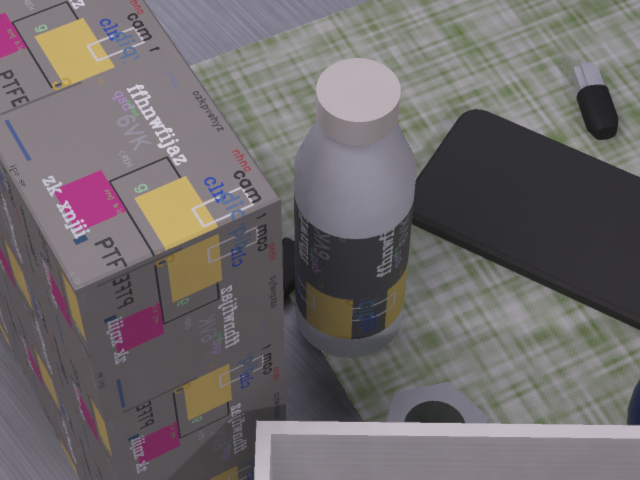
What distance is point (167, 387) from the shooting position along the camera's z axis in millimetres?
464

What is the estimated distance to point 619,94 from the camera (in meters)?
0.730

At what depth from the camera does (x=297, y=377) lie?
2.095 ft

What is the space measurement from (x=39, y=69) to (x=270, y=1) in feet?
1.091

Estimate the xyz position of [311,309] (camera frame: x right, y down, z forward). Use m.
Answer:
(-0.003, 0.029, 0.624)

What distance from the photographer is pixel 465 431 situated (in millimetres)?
488

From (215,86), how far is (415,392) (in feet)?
0.662

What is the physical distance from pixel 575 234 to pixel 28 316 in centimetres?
25.8

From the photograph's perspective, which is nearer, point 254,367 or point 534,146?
point 254,367

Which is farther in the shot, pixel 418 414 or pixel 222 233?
pixel 418 414

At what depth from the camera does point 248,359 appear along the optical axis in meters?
0.477

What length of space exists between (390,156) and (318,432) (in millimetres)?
116

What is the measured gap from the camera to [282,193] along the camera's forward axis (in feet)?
2.275

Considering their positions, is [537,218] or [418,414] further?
[537,218]

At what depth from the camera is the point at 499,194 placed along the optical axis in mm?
684

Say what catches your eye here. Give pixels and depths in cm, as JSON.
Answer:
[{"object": "plug", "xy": [595, 102], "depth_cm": 70.9}]

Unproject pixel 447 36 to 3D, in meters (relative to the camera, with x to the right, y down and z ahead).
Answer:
(0.063, -0.101, 0.751)

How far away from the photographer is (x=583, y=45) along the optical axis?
74.8 centimetres
